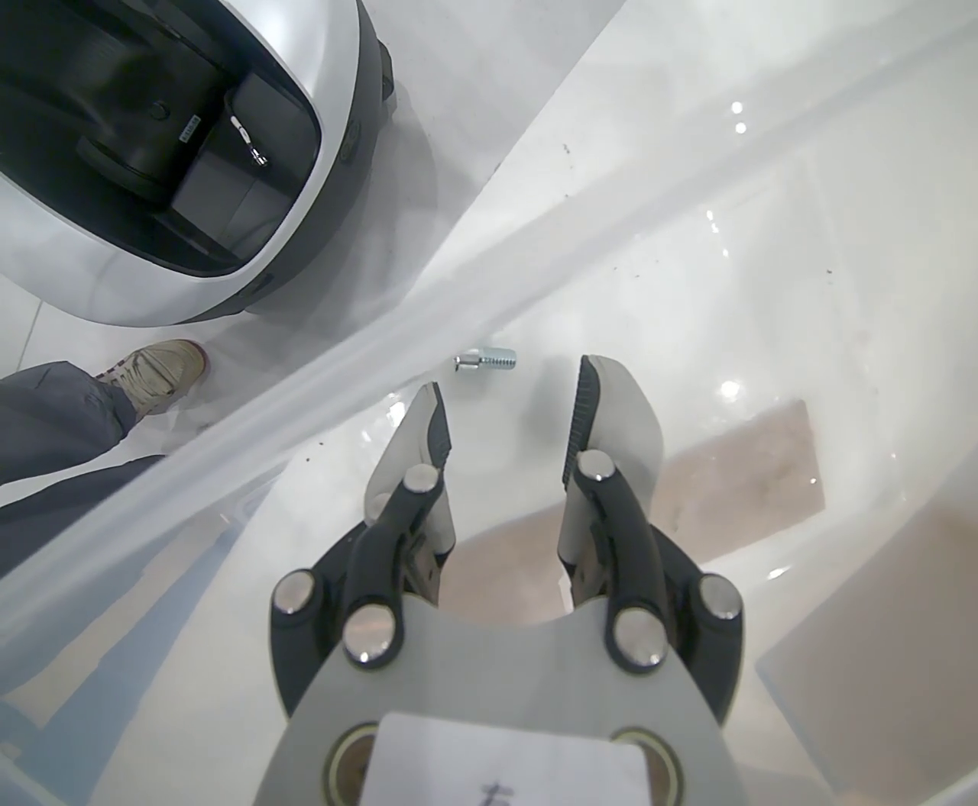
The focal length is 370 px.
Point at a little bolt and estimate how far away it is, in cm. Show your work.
Pixel: (487, 360)
Edges: (454, 359), (515, 357)
Span in the image = sqrt((515 - 454)^2 + (359 - 357)^2) = 61 px
Actual span ≈ 2.2 cm
Distance from the camera = focal length * actual span / span in the image = 370 * 2.2 / 61 = 13.3 cm
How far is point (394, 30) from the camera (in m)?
0.647
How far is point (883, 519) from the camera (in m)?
0.170
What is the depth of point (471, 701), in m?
0.051
